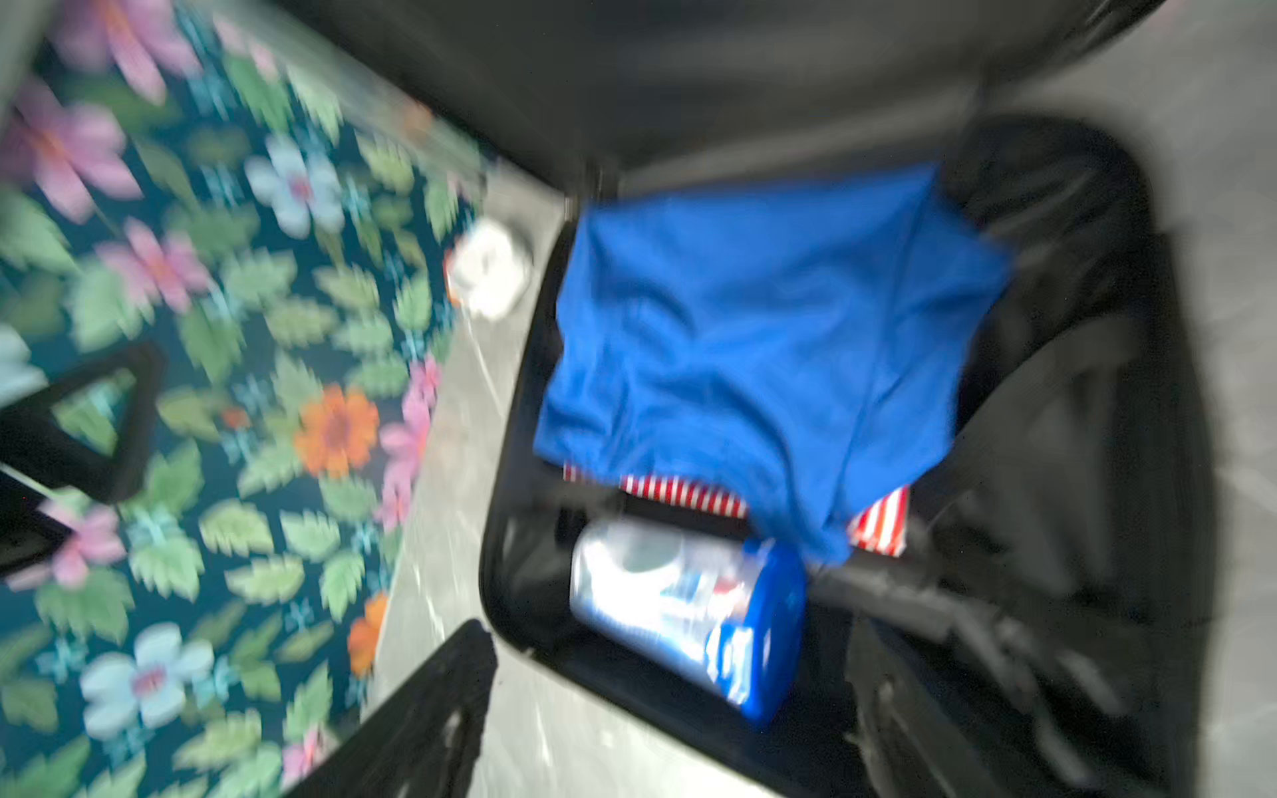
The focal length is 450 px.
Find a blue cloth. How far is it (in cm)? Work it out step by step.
Position in the image: (769, 320)
Opposite edges: (570, 260), (955, 391)
Size in the image = sqrt((955 - 570)^2 + (391 - 260)^2) = 407 px
Actual size ≈ 25.5 cm
Distance = focal length * actual size / size in the image = 450 * 25.5 / 407 = 28.2 cm
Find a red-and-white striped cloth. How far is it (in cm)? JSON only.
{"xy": [875, 530], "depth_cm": 27.1}
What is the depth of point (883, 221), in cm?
25.7
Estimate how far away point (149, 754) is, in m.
0.468
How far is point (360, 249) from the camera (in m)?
0.581
